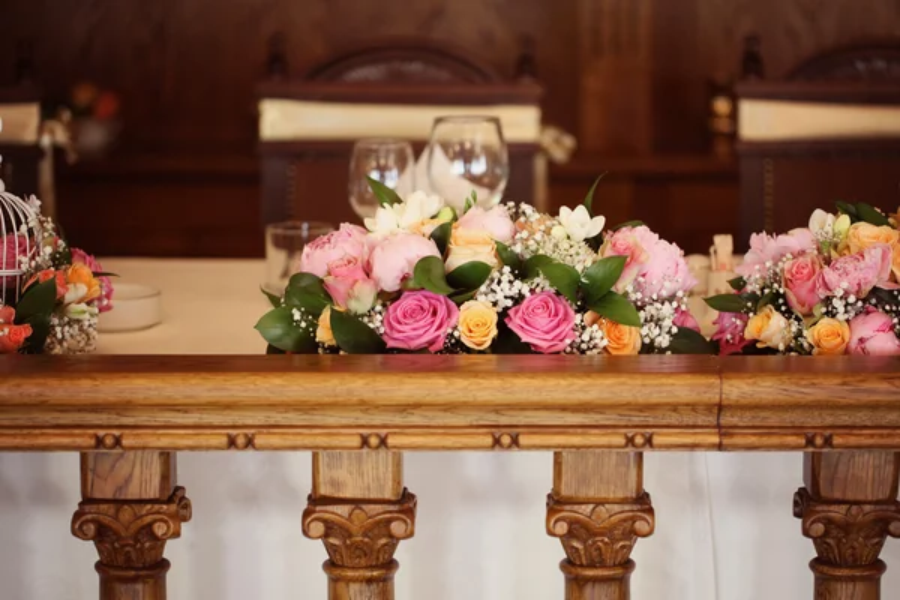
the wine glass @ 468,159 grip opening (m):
0.11
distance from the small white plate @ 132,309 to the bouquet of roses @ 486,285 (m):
0.73
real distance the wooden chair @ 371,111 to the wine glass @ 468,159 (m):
1.05
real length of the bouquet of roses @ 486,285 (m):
0.41
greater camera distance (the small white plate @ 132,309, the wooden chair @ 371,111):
wooden chair
